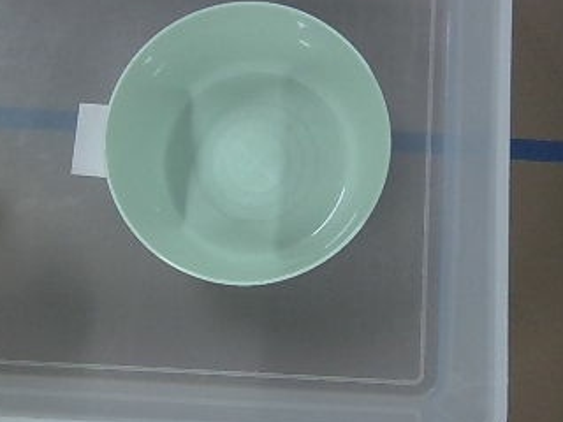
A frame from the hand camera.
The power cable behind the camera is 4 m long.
<question>Find the distance between the surface at (62, 227) and the frosted box @ (472, 340). Give it in inches. No need to be exact.</question>
<answer>8</answer>
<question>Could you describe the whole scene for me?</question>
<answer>A pale green bowl is seen from above, sitting in a translucent plastic bin with a small white piece beside it. A strip of blue tape runs across the brownish surface beneath and shows through the bin.</answer>
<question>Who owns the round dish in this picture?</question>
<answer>The photo can't tell me that.</answer>
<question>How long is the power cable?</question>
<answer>It is 4 m long.</answer>
<question>From this vantage point, how far off is the pale grey-green bowl @ (252, 145), in inches? No need to be exact.</question>
<answer>15</answer>
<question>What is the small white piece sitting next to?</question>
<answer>It is next to the left side of the green bowl, partly tucked behind its rim.</answer>
